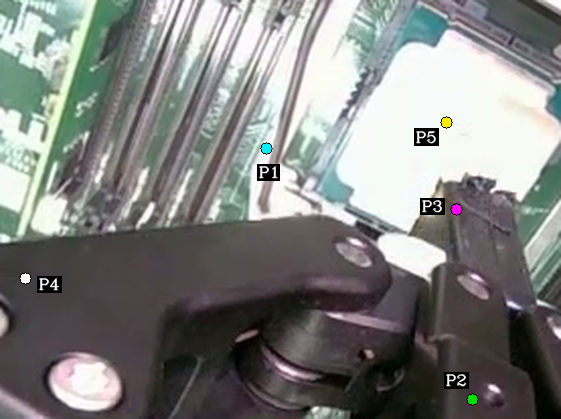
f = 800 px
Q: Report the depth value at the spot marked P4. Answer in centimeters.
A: About 8.2cm.
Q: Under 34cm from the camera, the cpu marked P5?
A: Yep.
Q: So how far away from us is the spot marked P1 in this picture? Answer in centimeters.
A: Close to 20.1cm.
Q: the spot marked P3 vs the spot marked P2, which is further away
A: It would be the spot marked P3.
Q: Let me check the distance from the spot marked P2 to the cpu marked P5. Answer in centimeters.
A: I get 10.7cm.
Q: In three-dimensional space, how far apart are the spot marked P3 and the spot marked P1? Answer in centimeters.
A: Roughly 6.5cm.
